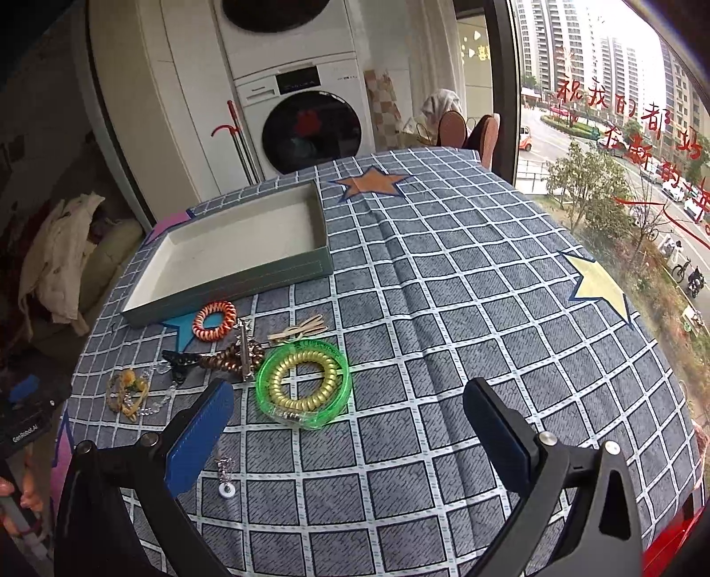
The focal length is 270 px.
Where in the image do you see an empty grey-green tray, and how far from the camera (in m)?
(230,284), 0.271 m

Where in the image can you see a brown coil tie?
[224,357]

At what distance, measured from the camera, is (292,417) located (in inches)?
6.86

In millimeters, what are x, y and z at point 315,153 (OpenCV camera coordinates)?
(-160, -750, 1221)

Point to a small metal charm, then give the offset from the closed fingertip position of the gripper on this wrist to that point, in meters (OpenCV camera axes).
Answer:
(226,475), offset (-0.090, 0.090, 0.028)

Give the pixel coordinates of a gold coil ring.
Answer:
(304, 381)

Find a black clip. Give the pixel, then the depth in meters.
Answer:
(179, 362), 0.218 meters

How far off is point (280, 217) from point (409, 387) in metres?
0.327

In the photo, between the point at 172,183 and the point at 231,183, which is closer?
the point at 172,183

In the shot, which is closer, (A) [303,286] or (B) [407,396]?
(B) [407,396]

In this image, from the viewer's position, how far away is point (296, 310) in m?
0.263

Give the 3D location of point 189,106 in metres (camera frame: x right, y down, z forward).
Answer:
(-0.774, -0.964, 0.909)

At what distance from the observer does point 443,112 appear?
79.5 centimetres

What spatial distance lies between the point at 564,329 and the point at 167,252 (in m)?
0.569

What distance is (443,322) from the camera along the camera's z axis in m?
0.221

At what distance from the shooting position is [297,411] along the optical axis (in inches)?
6.99

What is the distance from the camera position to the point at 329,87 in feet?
3.244

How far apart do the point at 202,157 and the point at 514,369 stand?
4.873 ft

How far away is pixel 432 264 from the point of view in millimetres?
274

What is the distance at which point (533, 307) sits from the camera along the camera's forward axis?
0.212 metres

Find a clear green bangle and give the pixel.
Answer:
(306, 409)

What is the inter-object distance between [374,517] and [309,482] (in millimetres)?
50

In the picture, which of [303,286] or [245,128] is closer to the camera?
[303,286]
